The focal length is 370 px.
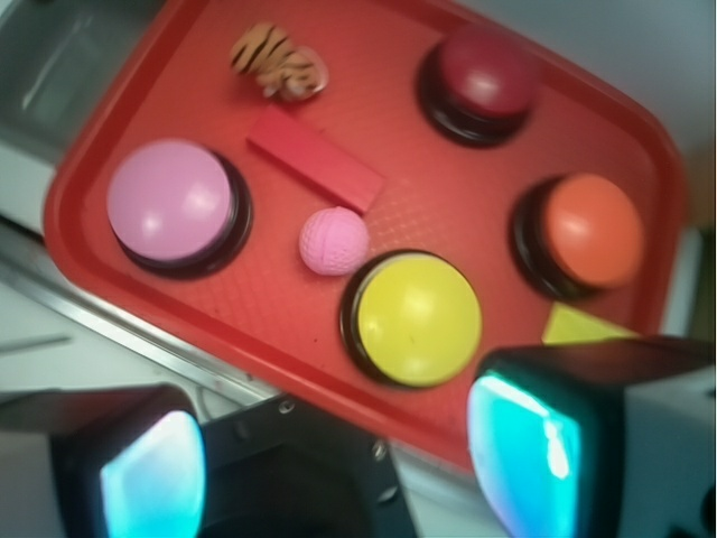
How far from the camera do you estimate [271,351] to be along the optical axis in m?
0.22

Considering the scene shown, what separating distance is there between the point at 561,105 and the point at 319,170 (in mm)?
198

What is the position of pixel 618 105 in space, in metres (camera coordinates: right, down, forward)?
(0.215, -0.130, 0.266)

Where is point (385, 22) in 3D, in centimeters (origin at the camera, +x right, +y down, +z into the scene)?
(3.4, -18.9, 26.9)

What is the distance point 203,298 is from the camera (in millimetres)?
227

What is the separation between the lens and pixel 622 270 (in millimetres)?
220

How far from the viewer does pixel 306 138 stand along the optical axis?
0.773ft

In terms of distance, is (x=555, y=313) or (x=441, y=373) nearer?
(x=441, y=373)

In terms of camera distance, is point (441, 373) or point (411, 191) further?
point (411, 191)

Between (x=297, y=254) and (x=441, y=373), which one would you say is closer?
(x=441, y=373)

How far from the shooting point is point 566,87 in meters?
0.27

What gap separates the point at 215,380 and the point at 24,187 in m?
0.19

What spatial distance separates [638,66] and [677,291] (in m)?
0.20

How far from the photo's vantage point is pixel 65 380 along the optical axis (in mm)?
217

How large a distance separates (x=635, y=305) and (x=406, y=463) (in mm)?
197

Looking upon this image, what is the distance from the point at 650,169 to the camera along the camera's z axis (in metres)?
0.27

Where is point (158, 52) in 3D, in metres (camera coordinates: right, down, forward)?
(-0.124, -0.151, 0.240)

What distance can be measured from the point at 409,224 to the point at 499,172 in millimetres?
78

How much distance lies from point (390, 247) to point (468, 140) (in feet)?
0.31

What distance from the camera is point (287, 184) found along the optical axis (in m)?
0.24

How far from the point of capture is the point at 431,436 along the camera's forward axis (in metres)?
0.22
